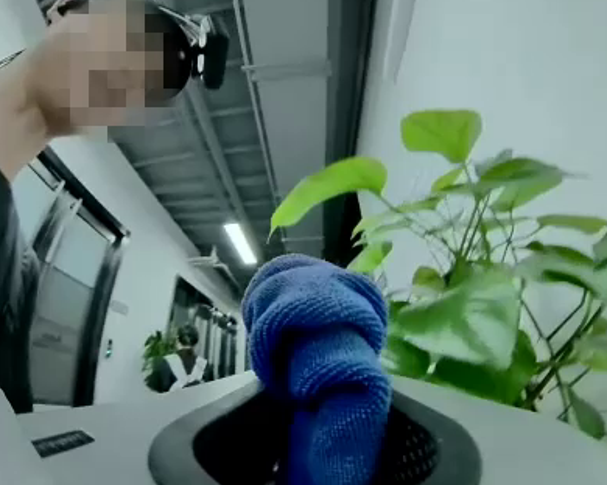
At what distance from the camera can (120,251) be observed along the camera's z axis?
2528 mm

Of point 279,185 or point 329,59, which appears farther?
point 279,185

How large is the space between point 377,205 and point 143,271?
3.107 meters

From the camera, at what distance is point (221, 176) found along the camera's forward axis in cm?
296.1

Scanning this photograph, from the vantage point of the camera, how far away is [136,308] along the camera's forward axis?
2.710m

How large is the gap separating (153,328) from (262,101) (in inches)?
127.22

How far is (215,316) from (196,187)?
3.033 metres

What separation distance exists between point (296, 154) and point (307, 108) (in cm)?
53.1

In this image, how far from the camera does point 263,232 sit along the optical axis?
4.186 metres

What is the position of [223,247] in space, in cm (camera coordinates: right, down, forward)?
(-159.3, 10.4, 457.6)

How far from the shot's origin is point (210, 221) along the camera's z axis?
386.0 cm

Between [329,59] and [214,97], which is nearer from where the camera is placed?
[329,59]

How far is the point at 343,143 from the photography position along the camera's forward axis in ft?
8.497

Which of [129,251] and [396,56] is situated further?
[129,251]

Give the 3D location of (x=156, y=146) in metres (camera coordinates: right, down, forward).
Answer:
(-1.799, -1.168, 2.542)

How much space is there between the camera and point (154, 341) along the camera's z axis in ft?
8.710

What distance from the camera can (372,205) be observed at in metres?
2.114

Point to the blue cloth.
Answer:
[321, 381]
